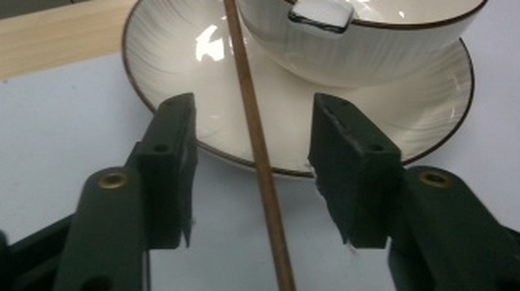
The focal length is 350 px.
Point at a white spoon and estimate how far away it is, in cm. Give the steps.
Location: (321, 15)
Endpoints: (294, 3), (349, 24)
Apparent size = √((349 - 294)² + (24 - 3)²) = 59 px
Physical size ≈ 1.8 cm
Depth = focal length · physical size / apparent size = 350 · 1.8 / 59 = 10.7 cm
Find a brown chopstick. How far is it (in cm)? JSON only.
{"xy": [245, 76], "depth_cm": 15.6}
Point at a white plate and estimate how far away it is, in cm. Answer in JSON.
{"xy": [176, 42], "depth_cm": 20.9}
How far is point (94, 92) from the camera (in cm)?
19.7
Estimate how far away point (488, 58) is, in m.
0.225
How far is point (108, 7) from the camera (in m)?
0.288
